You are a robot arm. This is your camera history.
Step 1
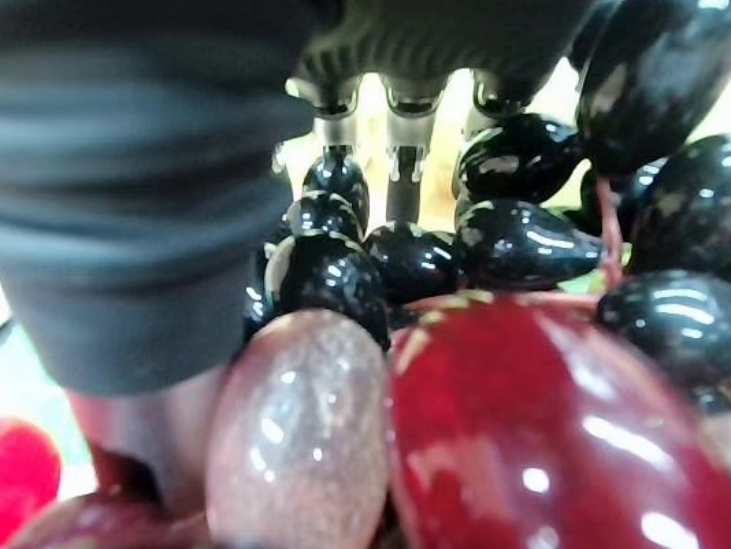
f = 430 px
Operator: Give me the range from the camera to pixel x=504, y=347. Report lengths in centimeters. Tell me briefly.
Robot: About 7.0 centimeters from the camera.
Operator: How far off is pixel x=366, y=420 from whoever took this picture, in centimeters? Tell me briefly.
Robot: About 6.4 centimeters from the camera.
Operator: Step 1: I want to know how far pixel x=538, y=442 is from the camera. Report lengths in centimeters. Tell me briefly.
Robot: Close to 5.9 centimeters.
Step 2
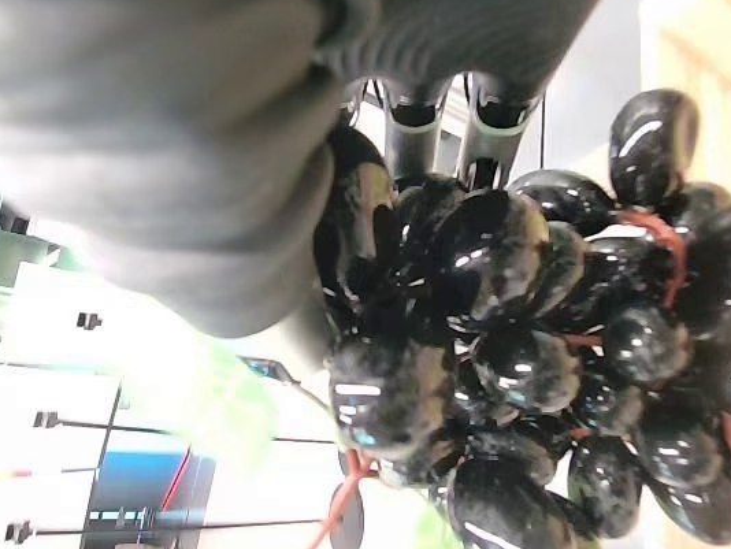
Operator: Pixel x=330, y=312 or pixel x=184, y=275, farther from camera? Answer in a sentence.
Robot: Pixel x=330, y=312 is deeper.
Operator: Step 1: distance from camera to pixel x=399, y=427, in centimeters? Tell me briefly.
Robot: Maybe 6.7 centimeters.
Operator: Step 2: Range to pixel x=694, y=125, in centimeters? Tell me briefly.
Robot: 10.7 centimeters from the camera.
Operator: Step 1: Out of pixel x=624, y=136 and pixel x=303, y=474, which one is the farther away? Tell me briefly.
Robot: Pixel x=624, y=136.
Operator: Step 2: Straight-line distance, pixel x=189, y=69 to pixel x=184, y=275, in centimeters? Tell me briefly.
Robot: Straight line: 3.0 centimeters.
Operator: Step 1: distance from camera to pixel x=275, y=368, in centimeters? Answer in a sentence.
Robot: It's 6.4 centimeters away.
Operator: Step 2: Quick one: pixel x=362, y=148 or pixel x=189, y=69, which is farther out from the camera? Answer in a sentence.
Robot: Pixel x=362, y=148 is further.
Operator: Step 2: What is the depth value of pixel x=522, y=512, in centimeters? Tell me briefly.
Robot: Somewhere near 8.3 centimeters.
